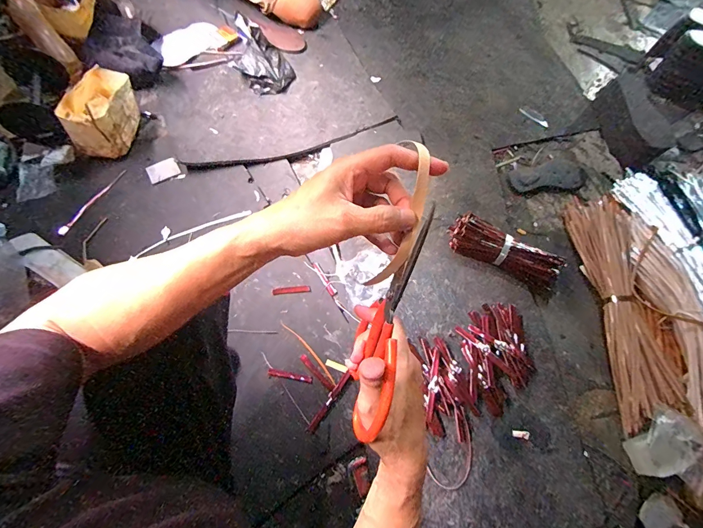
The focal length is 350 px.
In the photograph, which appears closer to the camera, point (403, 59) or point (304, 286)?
point (304, 286)

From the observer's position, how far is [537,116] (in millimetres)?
1036

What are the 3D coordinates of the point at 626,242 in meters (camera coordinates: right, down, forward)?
(0.671, -0.053, 0.852)

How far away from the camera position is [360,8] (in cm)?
120.8

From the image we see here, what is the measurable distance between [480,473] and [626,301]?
1.699 ft

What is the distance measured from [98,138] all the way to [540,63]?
4.256 feet

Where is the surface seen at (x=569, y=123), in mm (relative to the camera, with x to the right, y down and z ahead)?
(656, -421, 1050)

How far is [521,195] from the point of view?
93.3cm

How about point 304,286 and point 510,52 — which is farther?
point 510,52

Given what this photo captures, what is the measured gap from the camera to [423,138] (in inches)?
37.18

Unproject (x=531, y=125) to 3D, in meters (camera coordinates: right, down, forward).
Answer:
(0.535, -0.410, 1.037)

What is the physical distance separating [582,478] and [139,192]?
1.11 meters

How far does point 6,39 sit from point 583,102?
164.1cm

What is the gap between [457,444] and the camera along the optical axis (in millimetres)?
668

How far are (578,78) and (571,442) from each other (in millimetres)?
1095

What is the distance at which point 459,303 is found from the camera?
0.78 meters

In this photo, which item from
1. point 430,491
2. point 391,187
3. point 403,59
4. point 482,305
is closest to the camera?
point 391,187

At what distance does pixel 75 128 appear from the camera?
0.77 metres

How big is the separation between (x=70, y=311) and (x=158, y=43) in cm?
102.2

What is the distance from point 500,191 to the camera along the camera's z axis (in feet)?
3.02

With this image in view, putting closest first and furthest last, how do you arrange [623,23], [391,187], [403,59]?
[391,187] < [403,59] < [623,23]

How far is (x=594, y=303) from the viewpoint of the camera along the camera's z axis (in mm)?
832
